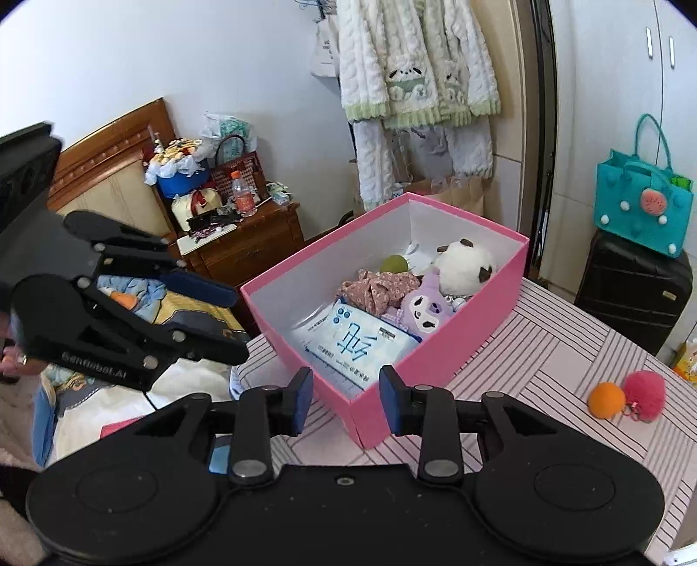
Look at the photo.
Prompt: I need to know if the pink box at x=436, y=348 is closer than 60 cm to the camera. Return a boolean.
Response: true

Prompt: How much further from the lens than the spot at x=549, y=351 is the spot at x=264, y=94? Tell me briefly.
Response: Close to 84.4 cm.

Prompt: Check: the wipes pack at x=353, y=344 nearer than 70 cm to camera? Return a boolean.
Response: true

